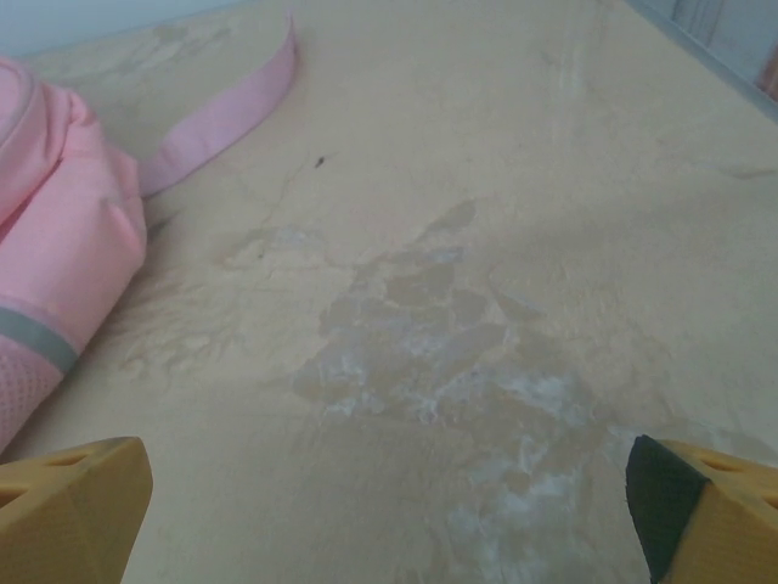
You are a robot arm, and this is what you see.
**Question:** On which side, left or right, of the fingers is the backpack near (x=74, y=191)?
**Answer:** Left

**Question:** In the gripper's own coordinates, how far up or down is the backpack near (x=74, y=191) from its approach axis in mm?
**Answer:** Up: 23 millimetres

**Question:** How far ahead of the fingertips, along the gripper's axis, is the backpack near (x=74, y=191) in mm?
**Answer:** Approximately 129 millimetres

